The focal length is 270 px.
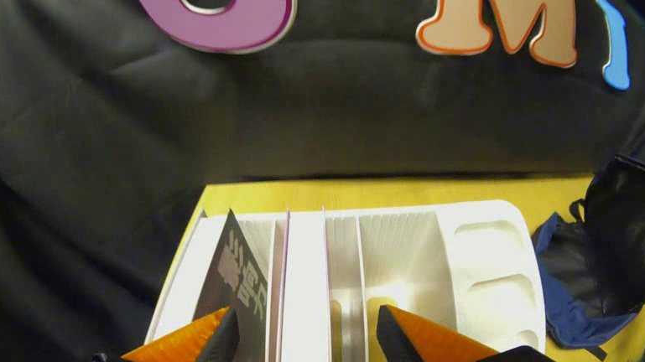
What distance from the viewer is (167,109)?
39.5 cm

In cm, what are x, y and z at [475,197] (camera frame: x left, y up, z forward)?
(-33.1, -3.4, 51.0)

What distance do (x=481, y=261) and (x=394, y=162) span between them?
0.316 metres

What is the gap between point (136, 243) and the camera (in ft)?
1.680

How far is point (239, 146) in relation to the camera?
47.7cm

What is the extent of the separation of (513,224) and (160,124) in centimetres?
55.6

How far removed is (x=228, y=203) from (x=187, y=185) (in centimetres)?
11.4

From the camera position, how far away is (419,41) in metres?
0.293

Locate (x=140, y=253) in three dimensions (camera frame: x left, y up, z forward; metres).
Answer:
(0.443, -0.195, 0.524)

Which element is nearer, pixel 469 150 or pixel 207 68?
pixel 207 68

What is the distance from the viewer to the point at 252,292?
23.1 centimetres

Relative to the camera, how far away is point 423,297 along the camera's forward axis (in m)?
0.278

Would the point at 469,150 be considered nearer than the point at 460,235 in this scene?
No

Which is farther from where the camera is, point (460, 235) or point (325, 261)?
point (460, 235)

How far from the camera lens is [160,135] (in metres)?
0.436

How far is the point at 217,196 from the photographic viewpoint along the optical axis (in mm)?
551

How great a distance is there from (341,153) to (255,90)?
201 millimetres

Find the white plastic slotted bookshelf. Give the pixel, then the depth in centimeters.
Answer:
(491, 270), 20.1 centimeters
